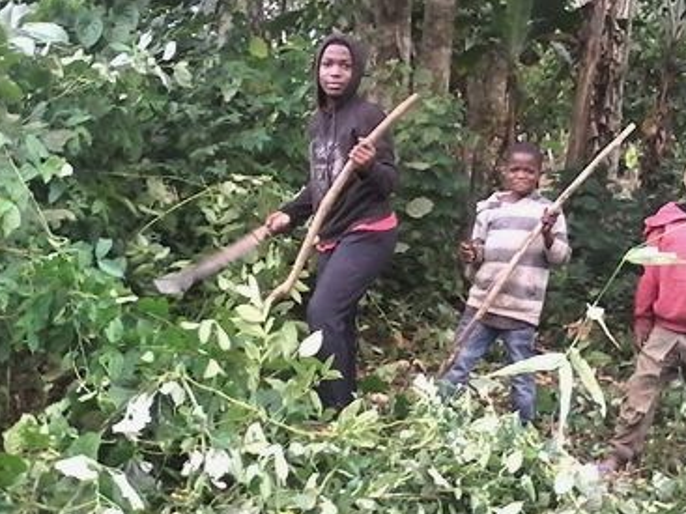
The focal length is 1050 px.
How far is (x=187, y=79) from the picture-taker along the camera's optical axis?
4.17m

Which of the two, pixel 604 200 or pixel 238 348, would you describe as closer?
pixel 238 348

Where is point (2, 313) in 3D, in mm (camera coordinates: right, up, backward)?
(-1085, -179, -3324)

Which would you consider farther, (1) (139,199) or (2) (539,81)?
(2) (539,81)

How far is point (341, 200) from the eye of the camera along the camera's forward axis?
3.92 metres

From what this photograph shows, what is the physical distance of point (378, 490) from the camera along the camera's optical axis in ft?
10.6

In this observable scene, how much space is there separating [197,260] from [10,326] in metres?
0.96

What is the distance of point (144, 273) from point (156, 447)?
38.2 inches

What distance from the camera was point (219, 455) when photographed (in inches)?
118

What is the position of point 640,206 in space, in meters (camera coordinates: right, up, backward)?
(1.80, 0.31, -6.41)

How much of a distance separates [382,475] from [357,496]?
128 millimetres

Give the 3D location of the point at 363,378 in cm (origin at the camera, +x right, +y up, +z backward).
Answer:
(8, -50, -436)

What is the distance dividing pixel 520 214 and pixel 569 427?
0.95 meters

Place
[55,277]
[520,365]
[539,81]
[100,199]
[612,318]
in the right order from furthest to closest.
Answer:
[539,81]
[612,318]
[100,199]
[55,277]
[520,365]

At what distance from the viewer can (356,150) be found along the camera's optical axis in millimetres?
3660

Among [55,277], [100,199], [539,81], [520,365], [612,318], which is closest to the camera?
[520,365]

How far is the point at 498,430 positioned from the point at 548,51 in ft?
20.5

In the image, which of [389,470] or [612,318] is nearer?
[389,470]

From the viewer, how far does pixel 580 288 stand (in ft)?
19.2

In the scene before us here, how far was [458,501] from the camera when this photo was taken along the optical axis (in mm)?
3333

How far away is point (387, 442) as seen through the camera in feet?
11.4

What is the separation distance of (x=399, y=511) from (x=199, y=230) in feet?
5.34

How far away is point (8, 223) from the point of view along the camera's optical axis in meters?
3.04
